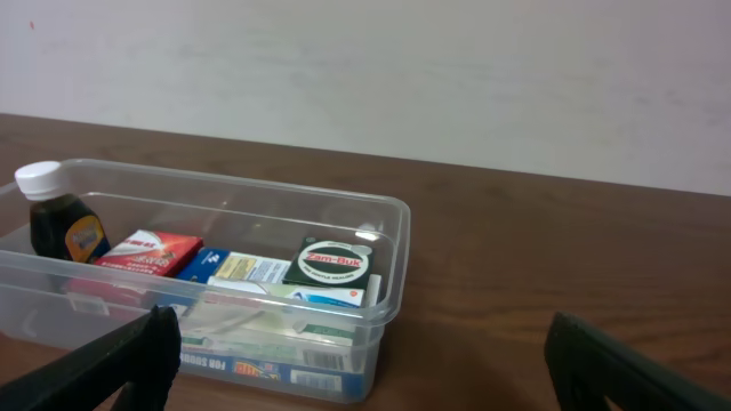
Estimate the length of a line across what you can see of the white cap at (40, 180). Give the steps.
True size ~ 3.1 cm
Endpoints: (37, 162), (44, 199)
Size in pixels = sqrt((44 - 37)**2 + (199 - 162)**2) = 38 px
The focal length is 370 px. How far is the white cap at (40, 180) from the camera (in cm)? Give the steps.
Distance from the camera = focal length * true size / size in pixels = 370 * 3.1 / 38 = 30.2 cm
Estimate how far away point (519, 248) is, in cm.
41.8
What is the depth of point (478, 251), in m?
0.408
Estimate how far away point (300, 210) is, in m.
0.333
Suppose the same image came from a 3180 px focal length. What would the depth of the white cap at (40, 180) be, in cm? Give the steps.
Distance from the camera = focal length * true size / size in pixels = 3180 * 3.1 / 38 = 259.4 cm
